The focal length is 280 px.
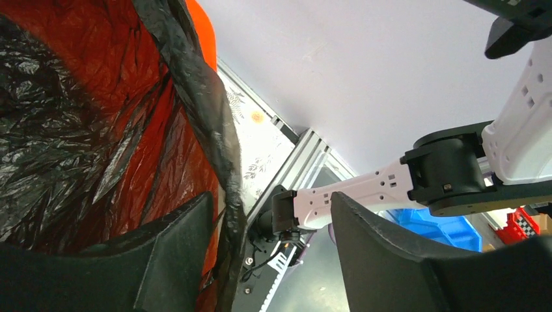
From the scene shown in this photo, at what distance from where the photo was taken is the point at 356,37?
57.3 cm

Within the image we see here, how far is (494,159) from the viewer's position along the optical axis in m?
0.27

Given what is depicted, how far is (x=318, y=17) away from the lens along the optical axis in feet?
1.91

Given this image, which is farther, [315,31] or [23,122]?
[315,31]

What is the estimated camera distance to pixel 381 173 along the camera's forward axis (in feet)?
1.24

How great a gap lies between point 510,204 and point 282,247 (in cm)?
41.3

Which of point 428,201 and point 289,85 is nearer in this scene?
point 428,201

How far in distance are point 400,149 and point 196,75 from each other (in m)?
0.67

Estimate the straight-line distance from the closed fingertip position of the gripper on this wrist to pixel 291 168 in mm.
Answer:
551

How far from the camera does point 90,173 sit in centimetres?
18.0

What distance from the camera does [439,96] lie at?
57.0cm

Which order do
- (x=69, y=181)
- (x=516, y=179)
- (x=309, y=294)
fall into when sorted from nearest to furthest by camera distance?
(x=69, y=181) → (x=516, y=179) → (x=309, y=294)

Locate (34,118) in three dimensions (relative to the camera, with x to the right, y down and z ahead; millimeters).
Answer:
(-162, -27, 185)

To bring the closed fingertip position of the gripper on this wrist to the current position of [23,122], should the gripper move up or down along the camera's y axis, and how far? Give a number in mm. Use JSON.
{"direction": "up", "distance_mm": 43}

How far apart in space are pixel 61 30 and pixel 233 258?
217 millimetres

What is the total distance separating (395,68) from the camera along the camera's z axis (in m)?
0.58

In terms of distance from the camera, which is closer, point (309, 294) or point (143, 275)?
point (143, 275)

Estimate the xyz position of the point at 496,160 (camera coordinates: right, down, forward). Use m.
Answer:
(0.214, 0.002, 0.271)

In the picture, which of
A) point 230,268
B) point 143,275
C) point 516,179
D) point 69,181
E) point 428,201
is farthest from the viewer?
point 428,201

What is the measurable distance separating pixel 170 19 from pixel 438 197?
0.31 metres

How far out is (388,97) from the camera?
2.049 ft

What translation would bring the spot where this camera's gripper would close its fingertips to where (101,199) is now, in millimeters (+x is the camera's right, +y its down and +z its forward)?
(-110, 7, 28)

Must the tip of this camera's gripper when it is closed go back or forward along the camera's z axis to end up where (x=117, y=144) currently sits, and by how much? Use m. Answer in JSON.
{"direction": "forward", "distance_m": 0.042}

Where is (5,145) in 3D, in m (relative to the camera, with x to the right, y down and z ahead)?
(-0.161, -0.008, 0.164)

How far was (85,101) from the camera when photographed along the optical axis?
0.21 metres

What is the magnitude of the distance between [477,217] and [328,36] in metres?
0.96

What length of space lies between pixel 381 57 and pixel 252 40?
0.31 m
